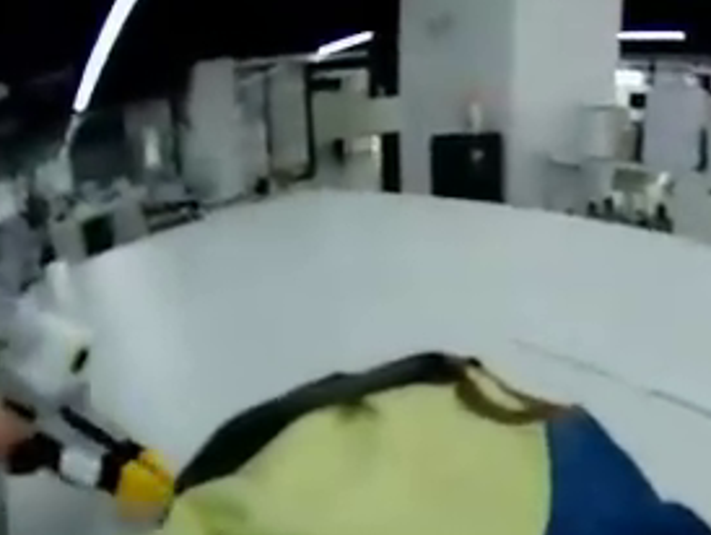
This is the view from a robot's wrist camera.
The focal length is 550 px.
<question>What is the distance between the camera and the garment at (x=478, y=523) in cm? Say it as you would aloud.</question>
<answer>thirty-one centimetres</answer>
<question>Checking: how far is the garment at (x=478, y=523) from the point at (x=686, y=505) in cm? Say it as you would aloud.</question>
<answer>fourteen centimetres</answer>
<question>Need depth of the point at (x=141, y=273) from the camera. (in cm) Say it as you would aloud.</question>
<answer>one hundred twenty-nine centimetres</answer>
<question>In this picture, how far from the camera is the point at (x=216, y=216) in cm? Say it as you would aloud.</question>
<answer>one hundred eighty-nine centimetres</answer>
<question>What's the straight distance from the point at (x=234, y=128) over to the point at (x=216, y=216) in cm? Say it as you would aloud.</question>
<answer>four hundred sixty-six centimetres</answer>
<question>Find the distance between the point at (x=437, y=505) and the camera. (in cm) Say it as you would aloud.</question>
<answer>thirty-three centimetres</answer>
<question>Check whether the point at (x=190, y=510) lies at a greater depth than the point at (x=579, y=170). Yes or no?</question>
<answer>no</answer>
